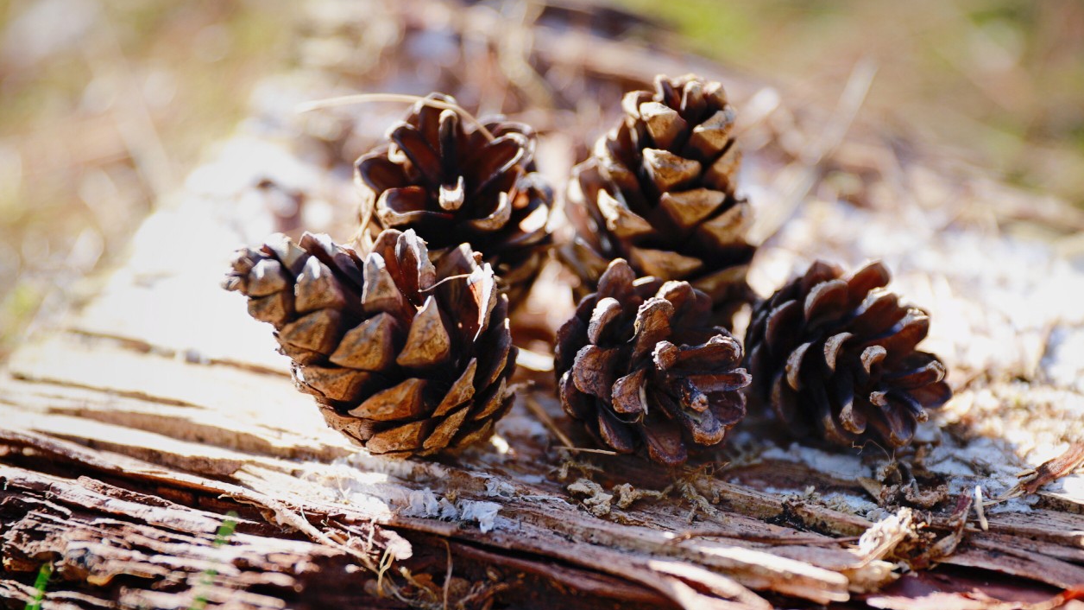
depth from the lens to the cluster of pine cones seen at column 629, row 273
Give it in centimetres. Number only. 18.5
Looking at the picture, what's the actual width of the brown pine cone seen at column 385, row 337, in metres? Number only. 0.031
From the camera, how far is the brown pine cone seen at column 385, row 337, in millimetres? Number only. 171
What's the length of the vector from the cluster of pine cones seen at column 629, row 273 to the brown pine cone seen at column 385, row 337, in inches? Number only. 1.5
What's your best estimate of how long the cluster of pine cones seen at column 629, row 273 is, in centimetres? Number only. 10.7
